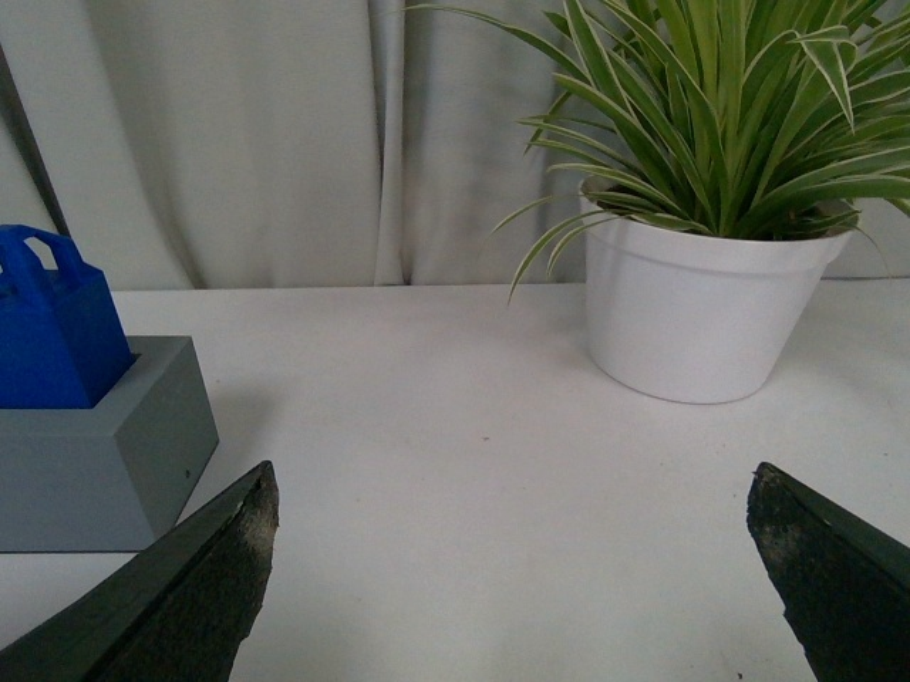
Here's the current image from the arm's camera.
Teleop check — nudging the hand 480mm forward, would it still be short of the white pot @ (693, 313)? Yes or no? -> No.
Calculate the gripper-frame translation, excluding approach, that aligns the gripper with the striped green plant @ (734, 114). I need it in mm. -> Right by 154mm, up by 24mm.
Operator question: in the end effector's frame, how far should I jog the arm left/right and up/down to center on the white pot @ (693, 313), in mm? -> Right by 145mm, down by 94mm.
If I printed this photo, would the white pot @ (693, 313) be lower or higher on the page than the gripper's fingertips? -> Higher.
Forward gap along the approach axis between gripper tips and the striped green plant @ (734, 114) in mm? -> ~277mm.
